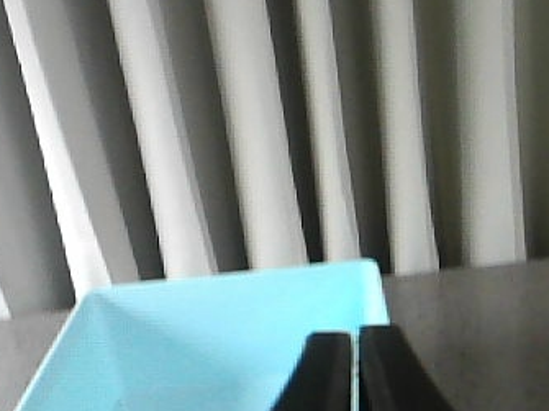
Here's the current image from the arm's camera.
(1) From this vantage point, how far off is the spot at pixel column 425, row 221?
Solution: The camera is 0.787 m from the spot at pixel column 425, row 221.
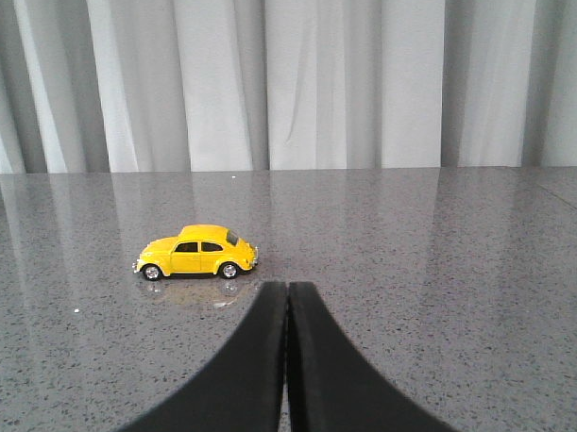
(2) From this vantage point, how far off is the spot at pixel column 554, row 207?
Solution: The camera is 0.571 m from the spot at pixel column 554, row 207.
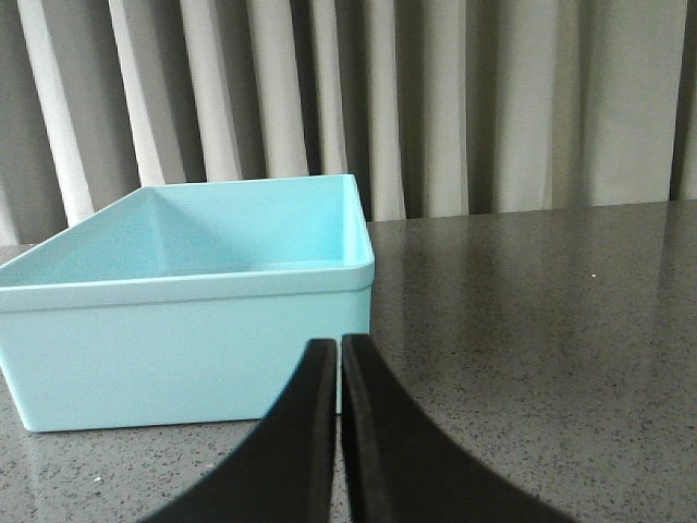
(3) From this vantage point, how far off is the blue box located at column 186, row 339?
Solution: The camera is 0.310 m from the blue box located at column 186, row 339.
